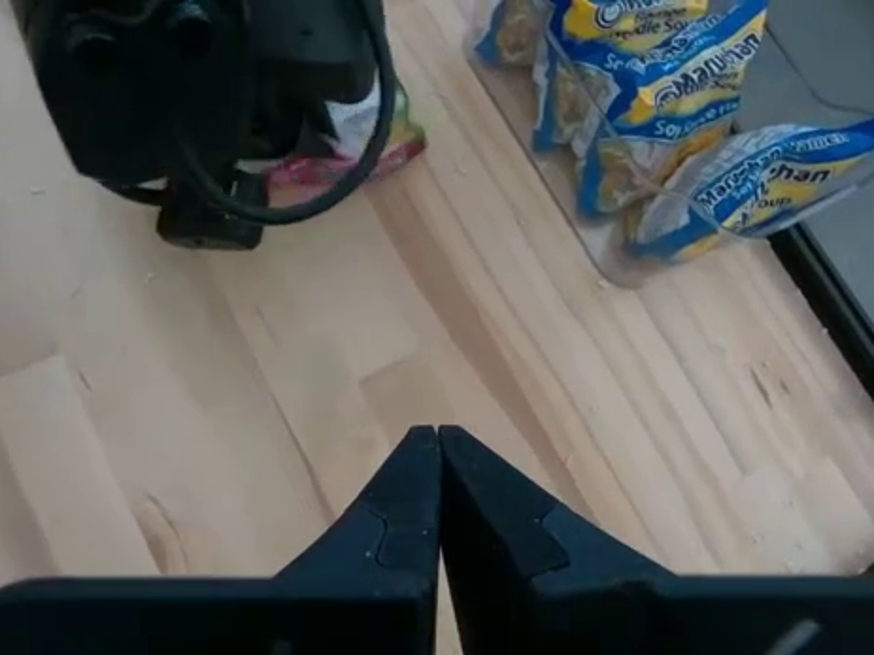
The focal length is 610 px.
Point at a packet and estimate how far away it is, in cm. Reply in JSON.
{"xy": [769, 178], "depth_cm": 36.6}
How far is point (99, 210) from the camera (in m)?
0.35
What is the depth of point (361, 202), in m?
0.40
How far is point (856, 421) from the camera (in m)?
0.44
